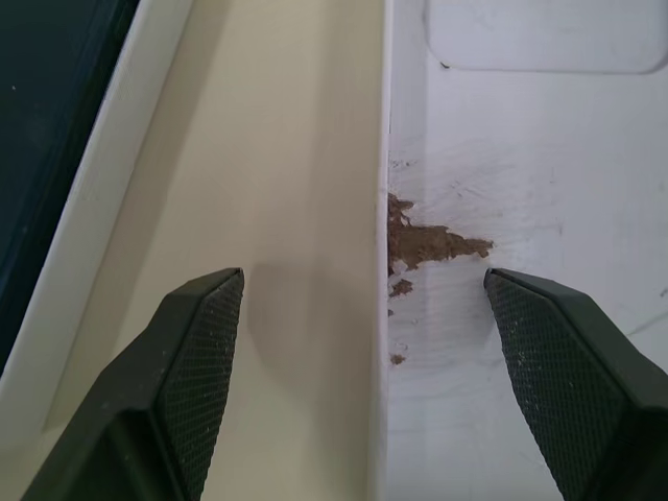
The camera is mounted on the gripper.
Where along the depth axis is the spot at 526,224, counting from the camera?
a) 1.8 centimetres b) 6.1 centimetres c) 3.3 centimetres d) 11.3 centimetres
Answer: d)
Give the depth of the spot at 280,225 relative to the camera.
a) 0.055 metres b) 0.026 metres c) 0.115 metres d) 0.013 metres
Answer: c)
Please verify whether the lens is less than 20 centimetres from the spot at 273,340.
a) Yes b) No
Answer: a)
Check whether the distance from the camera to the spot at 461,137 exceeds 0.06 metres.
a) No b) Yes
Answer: b)
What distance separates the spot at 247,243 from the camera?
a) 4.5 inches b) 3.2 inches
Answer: a)
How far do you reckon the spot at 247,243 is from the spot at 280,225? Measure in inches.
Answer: 0.4 inches.
